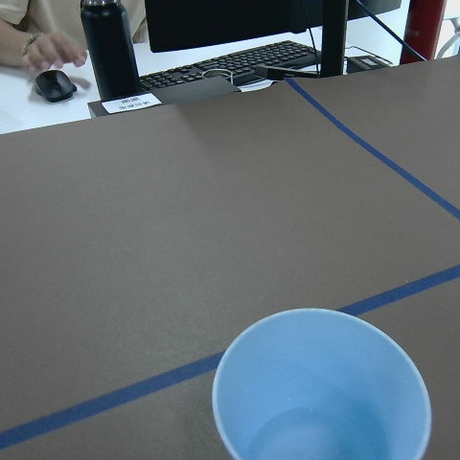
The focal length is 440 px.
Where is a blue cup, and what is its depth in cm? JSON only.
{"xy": [315, 385], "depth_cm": 21.0}
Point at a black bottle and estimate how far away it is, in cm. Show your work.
Location: (104, 16)
Edge pixels: (88, 51), (131, 43)
Apparent size = √((131 - 88)² + (51 - 43)²) = 44 px
True size ≈ 6.9 cm
Depth = focal length · true size / apparent size = 440 · 6.9 / 44 = 69.0 cm
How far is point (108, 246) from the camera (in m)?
0.357
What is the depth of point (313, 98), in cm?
60.2
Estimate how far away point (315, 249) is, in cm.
35.1
